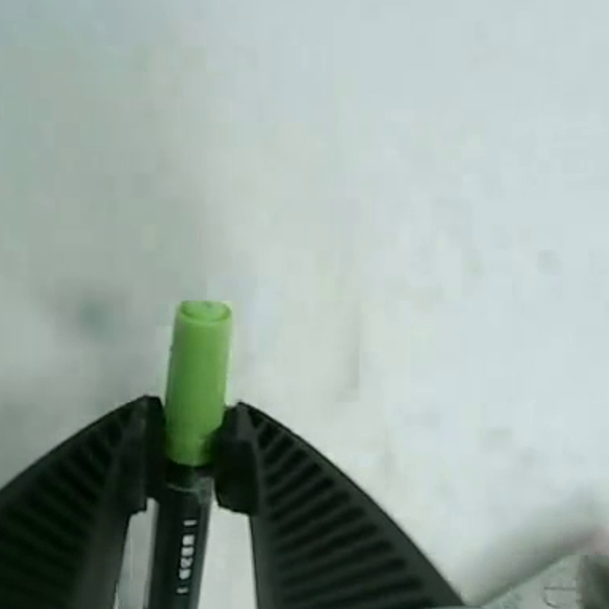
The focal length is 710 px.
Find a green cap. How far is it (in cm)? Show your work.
Pixel: (201, 361)
Opposite edges: (188, 464), (204, 301)
Size in pixels = sqrt((204 - 188)^2 + (464 - 301)^2) = 164 px
Real size: about 3.0 cm
Distance from the camera = focal length * real size / size in pixels = 710 * 3.0 / 164 = 13.0 cm
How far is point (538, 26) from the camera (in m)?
0.144
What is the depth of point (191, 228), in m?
0.154
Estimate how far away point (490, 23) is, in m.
0.144
